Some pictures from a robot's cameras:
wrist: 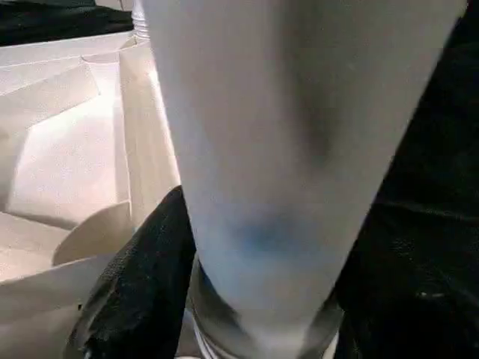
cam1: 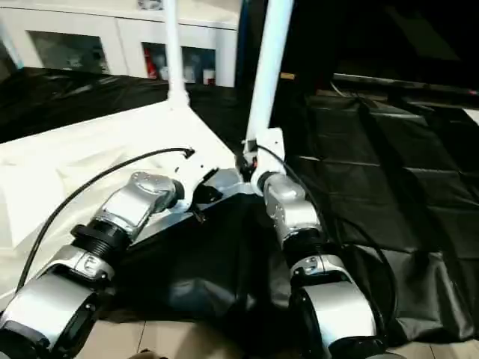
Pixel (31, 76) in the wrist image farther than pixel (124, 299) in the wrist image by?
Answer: About 252 mm
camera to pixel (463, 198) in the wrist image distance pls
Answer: About 183 mm
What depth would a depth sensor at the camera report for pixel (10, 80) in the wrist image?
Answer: About 305 mm
